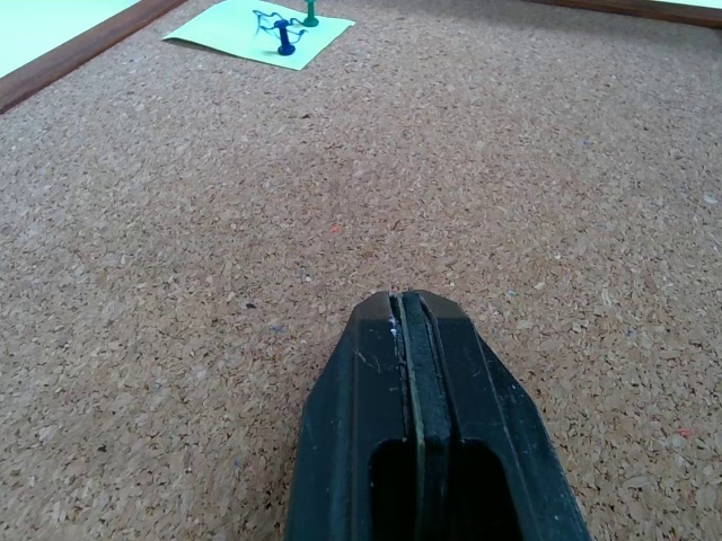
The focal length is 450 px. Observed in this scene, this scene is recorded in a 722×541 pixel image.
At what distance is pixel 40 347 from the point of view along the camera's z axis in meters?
0.106

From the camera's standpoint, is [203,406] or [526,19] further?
[526,19]

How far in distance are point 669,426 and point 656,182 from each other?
0.282ft

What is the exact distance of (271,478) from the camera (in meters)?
0.087

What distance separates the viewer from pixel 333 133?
0.160m

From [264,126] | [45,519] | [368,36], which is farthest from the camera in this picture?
[368,36]

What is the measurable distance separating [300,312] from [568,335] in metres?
0.066

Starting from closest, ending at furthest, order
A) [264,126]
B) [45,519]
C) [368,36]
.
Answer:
[45,519]
[264,126]
[368,36]

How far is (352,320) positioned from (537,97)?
13.7 cm

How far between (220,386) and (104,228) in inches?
2.62

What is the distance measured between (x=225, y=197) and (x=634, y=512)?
129mm

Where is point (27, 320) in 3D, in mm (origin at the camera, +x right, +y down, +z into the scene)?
(-83, 12, 110)

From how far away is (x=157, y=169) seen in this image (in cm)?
14.7

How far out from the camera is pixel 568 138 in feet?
0.521

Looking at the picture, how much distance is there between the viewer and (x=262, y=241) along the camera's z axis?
127 millimetres

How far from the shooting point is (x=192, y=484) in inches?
3.40

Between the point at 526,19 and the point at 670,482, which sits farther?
the point at 526,19

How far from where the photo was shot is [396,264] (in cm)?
12.2

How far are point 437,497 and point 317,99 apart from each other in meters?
0.153

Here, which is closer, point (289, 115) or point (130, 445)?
point (130, 445)

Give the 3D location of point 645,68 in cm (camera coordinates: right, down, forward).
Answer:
(12.5, -8.9, 19.2)

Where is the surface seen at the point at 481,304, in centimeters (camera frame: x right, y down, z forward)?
(3.1, 0.8, 11.3)

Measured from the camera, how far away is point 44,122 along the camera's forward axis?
0.543 ft
